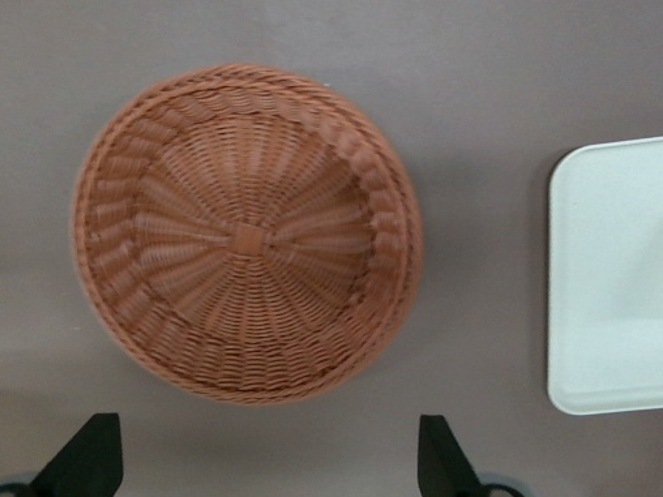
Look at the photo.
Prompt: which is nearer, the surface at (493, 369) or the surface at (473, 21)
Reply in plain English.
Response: Comparing how far the surface at (493, 369) and the surface at (473, 21) are from the camera, the nearer is the surface at (473, 21).

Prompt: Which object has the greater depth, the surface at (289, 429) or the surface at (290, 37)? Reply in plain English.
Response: Between the surface at (289, 429) and the surface at (290, 37), the greater distance from the camera belongs to the surface at (289, 429).

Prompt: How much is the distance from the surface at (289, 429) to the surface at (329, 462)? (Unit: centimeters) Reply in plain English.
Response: The straight-line distance between the surface at (289, 429) and the surface at (329, 462) is 5.9 cm.

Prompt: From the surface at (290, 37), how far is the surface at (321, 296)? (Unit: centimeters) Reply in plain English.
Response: As the crow flies, the surface at (290, 37) to the surface at (321, 296) is 22.7 cm.

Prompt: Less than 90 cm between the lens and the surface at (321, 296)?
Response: Yes.

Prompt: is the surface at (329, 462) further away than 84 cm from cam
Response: No.

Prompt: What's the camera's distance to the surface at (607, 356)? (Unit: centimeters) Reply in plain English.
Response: The surface at (607, 356) lies at roughly 49.9 cm from the camera.

